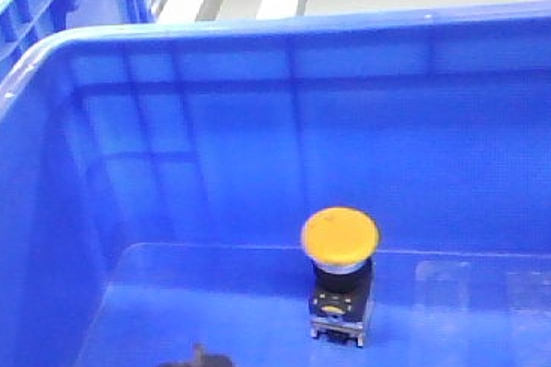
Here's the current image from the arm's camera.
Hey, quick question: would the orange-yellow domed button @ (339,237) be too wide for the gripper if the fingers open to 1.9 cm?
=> yes
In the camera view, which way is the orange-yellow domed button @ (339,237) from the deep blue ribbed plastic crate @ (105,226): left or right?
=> right
